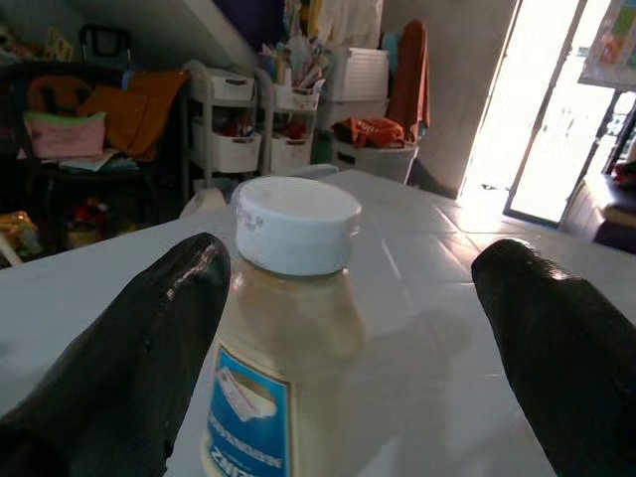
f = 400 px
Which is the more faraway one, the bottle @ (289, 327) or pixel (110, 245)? pixel (110, 245)
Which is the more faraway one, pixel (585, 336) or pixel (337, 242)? pixel (337, 242)
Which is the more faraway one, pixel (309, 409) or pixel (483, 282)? pixel (309, 409)
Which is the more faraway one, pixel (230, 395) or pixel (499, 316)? pixel (230, 395)
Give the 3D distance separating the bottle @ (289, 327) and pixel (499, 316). 6.2cm
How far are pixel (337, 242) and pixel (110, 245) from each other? 32.2cm
